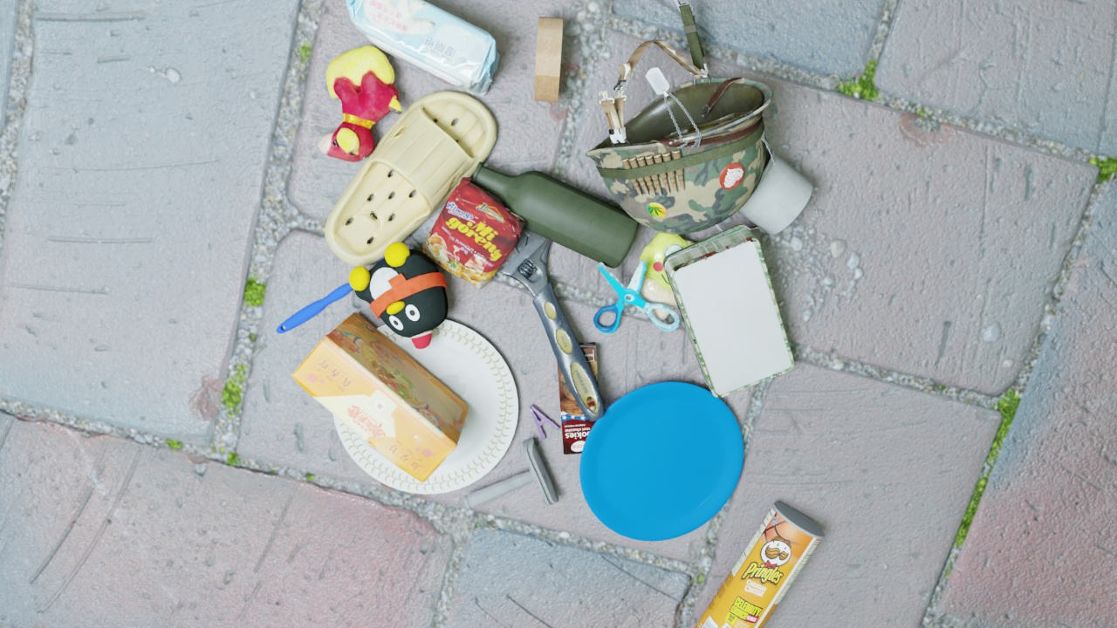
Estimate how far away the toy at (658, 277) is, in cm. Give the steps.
Endpoints: (670, 233), (653, 302)
True span ≈ 8.9 cm
Apparent span = √((670 - 653)² + (302 - 233)²) = 71 px
Focal length ≈ 800 px
Distance from the camera = focal length × true span / apparent span = 800 × 8.9 / 71 = 100.3 cm
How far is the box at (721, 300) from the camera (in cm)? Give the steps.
Endpoints: (705, 239), (757, 383)
True span ≈ 18.9 cm
Apparent span = √((757 - 705)² + (383 - 239)²) = 153 px
Distance from the camera = focal length × true span / apparent span = 800 × 18.9 / 153 = 98.8 cm
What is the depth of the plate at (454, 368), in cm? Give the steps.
Endpoints: (333, 418), (519, 418)
True span ≈ 24.4 cm
Apparent span = 519 - 333 = 186 px
Distance from the camera = focal length × true span / apparent span = 800 × 24.4 / 186 = 104.9 cm
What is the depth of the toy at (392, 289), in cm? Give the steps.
Endpoints: (350, 272), (430, 342)
True span ≈ 13.0 cm
Apparent span = √((430 - 350)² + (342 - 272)²) = 106 px
Distance from the camera = focal length × true span / apparent span = 800 × 13.0 / 106 = 98.1 cm
